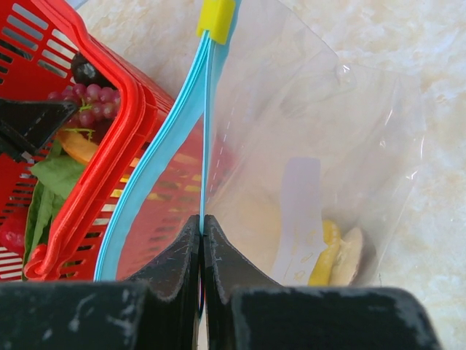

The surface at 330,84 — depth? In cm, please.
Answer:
approx. 37.7 cm
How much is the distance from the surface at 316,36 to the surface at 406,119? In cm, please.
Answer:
approx. 14.7 cm
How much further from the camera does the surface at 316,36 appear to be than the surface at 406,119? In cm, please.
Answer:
approx. 5.5 cm
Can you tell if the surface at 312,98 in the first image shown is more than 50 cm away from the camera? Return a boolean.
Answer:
false
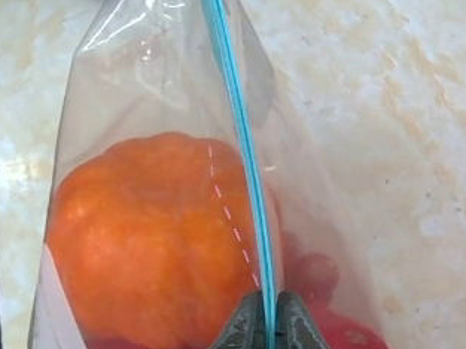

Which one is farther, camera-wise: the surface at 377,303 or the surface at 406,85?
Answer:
the surface at 406,85
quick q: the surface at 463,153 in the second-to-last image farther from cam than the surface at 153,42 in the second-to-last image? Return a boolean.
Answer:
false
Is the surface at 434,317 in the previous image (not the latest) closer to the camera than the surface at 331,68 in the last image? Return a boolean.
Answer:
true
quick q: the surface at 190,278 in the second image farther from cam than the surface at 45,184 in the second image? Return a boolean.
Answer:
false
